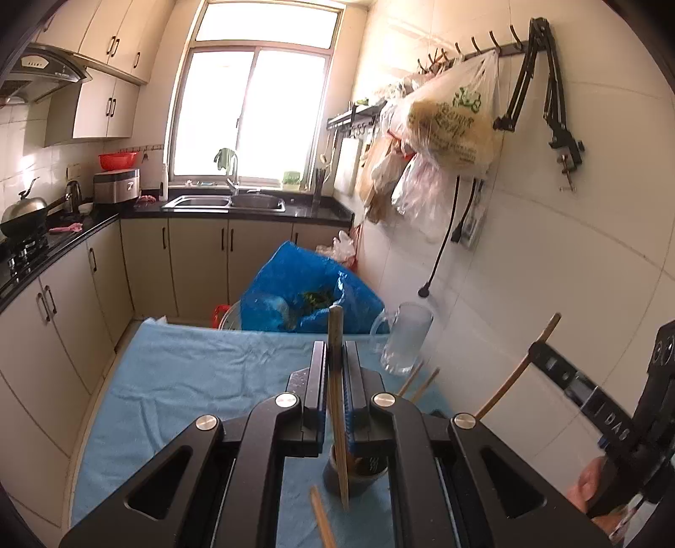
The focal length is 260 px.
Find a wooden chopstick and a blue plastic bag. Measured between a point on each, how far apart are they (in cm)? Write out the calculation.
Wooden chopstick: pixel (312, 499), depth ≈ 27.5 cm
Blue plastic bag: pixel (275, 299), depth ≈ 81.8 cm
Gap across the image ≈ 30.3 cm
Depth gap = 81.8 − 27.5 = 54.3 cm
Distance = √(gap across the image² + depth gap²) = √(30.3² + 54.3²) = 62.2 cm
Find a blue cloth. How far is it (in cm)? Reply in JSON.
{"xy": [176, 373], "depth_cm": 42.3}
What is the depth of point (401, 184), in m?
0.671
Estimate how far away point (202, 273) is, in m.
1.415
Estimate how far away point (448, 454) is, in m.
0.062
